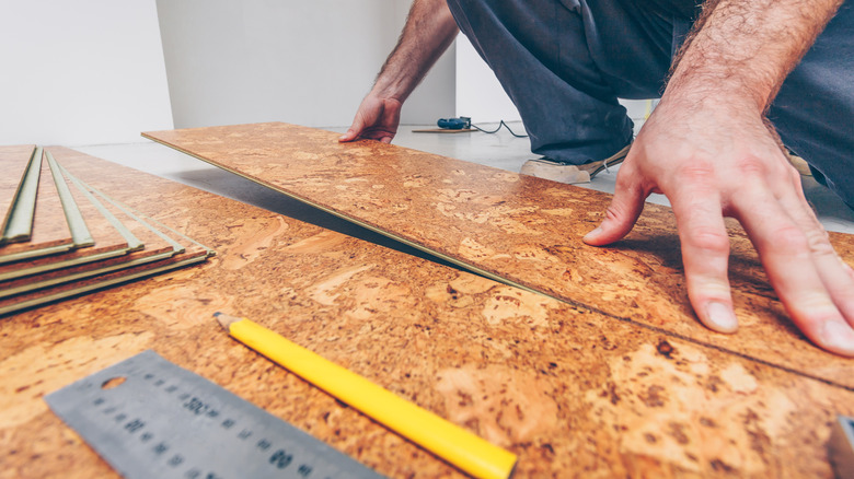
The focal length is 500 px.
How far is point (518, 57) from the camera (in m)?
0.97
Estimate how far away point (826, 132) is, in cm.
72.8
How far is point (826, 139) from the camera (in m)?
0.73
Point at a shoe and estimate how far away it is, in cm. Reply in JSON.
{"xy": [570, 170], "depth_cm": 98.5}
